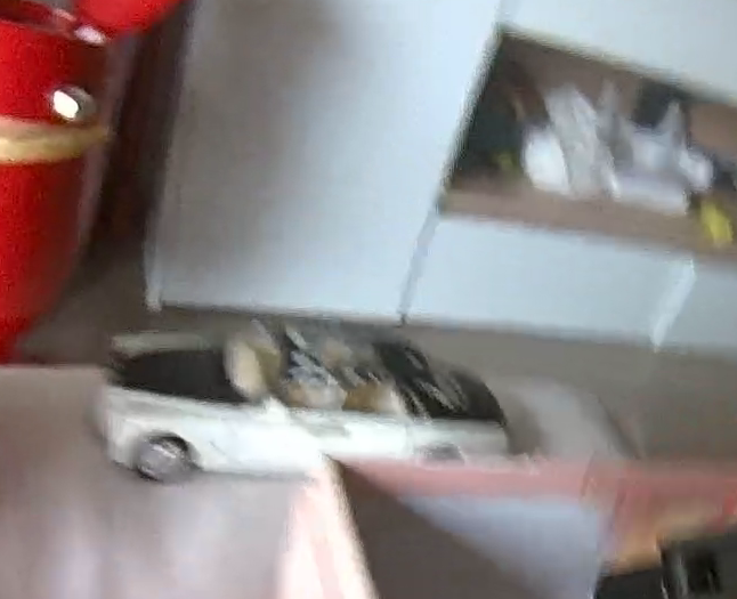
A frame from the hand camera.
**Assess if the spot at pixel x=7, y=215 is at a larger distance from the camera than the spot at pixel x=95, y=470. Write 1 for yes and 0 for no.**
1

**Find the distance between the spot at pixel x=286, y=138 and the camera. No need to be exact.**
133 cm

**Q: distance between the spot at pixel x=19, y=156 and the spot at pixel x=95, y=470? No need to be exact.**
57 cm

**Given the spot at pixel x=19, y=156 and the spot at pixel x=259, y=175, return the one farther from the camera.**
The spot at pixel x=259, y=175

**From the spot at pixel x=7, y=215, how far is the spot at pixel x=259, y=175? No need to be exact.**
59 cm

**how about the spot at pixel x=443, y=112, is it farther than 70 cm from the camera
Write 1 for yes and 0 for no.**
1

